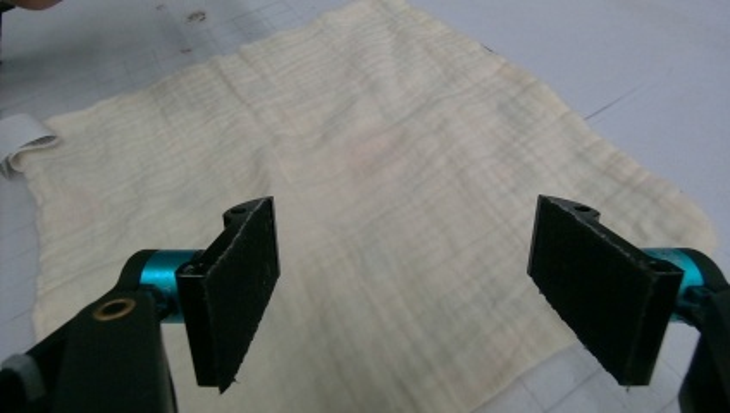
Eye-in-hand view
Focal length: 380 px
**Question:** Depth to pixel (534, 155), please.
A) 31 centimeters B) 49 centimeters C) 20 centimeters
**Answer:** C)

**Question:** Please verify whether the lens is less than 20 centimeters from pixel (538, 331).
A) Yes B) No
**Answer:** A)

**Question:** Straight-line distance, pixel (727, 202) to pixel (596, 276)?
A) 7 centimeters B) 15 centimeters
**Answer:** B)

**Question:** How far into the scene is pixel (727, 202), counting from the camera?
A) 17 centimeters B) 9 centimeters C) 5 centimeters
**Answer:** A)

